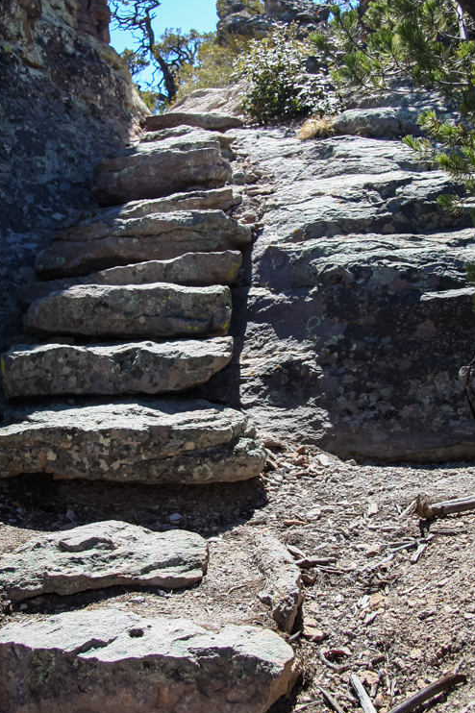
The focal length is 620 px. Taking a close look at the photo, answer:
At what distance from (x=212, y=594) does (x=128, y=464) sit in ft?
3.86

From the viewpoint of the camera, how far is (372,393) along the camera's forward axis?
485 centimetres

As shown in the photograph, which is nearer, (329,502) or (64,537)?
(64,537)

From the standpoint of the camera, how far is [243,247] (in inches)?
239

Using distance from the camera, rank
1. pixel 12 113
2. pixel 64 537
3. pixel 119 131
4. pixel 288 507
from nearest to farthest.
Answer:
pixel 64 537
pixel 288 507
pixel 12 113
pixel 119 131

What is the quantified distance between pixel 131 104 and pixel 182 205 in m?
3.35

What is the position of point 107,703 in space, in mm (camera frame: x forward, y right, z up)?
(2677, -560, -1492)

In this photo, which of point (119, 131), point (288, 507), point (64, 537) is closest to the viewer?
point (64, 537)

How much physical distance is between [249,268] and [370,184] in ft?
4.84

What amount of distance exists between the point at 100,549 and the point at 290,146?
5783 millimetres

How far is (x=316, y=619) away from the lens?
330 cm

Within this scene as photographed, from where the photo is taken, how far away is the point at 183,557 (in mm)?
3533

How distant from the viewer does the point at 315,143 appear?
293 inches

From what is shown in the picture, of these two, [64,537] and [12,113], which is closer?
[64,537]

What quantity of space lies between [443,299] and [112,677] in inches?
142

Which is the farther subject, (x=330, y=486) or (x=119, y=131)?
(x=119, y=131)

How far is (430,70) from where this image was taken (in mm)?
3198

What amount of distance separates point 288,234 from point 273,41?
663 cm

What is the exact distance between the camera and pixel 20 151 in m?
6.38

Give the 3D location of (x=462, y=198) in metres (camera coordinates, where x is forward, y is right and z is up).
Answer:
(5.65, 2.02, 1.42)

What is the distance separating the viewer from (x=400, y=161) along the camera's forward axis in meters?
6.46

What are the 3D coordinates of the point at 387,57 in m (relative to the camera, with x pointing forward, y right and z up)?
(3.52, 0.84, 1.68)

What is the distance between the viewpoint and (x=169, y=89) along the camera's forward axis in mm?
19817
